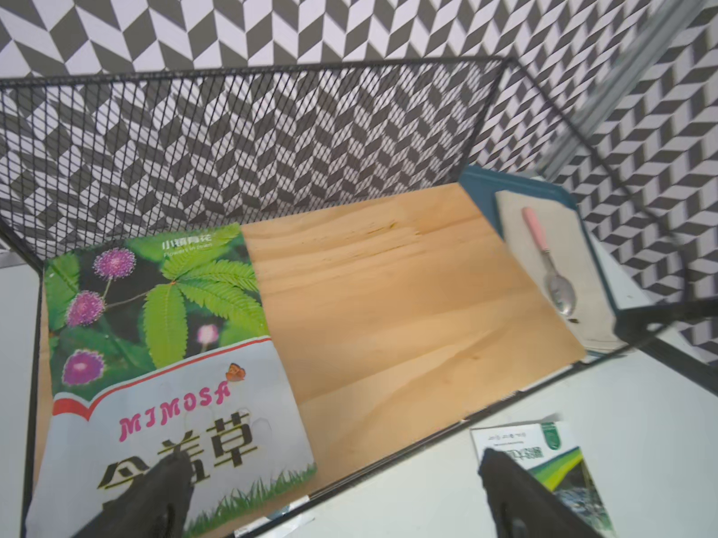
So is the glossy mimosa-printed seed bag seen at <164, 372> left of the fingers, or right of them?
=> left
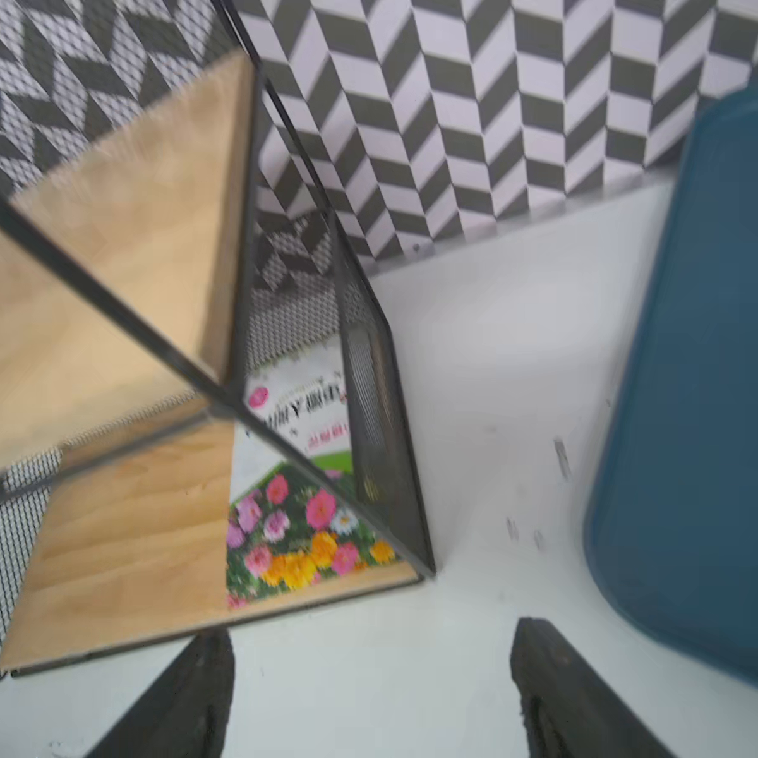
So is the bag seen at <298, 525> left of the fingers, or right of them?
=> left
